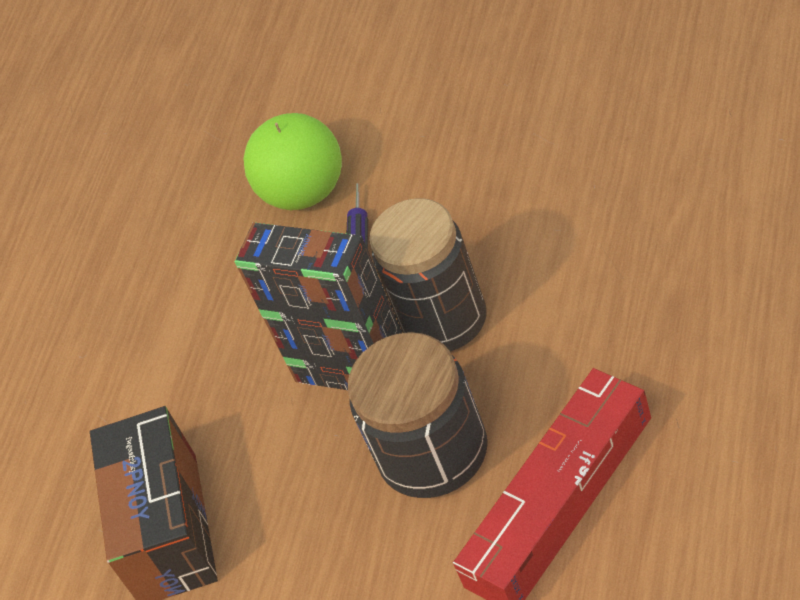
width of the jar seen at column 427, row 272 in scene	7 centimeters
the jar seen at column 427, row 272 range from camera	141 centimeters
